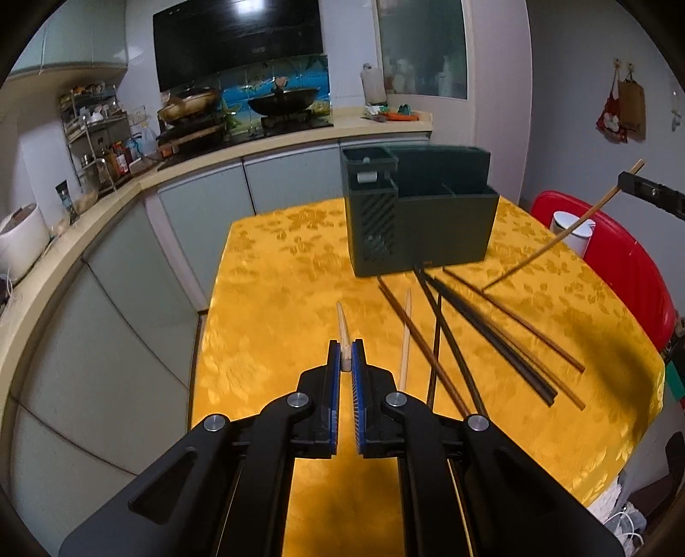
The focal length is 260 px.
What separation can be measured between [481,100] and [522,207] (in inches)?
70.31

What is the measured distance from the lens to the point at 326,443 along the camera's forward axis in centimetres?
6.1

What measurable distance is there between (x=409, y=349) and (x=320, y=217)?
34.0 cm

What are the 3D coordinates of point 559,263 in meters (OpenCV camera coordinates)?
(0.388, -0.038, 0.352)

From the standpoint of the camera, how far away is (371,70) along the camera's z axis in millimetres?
1046

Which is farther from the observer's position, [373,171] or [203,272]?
[203,272]

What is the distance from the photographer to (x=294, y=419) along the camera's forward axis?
68 mm

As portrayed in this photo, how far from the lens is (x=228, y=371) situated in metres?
0.266

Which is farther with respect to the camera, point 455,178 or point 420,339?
point 455,178

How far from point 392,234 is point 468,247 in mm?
122

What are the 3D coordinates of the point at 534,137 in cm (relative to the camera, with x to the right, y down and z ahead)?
(160.0, -121.9, 149.0)

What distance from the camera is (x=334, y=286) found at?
358mm

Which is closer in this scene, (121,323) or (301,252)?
(301,252)

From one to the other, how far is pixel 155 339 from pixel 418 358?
898 mm

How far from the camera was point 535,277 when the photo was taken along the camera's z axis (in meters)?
0.332

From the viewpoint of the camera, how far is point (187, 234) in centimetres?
94.2

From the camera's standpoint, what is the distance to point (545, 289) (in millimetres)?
311
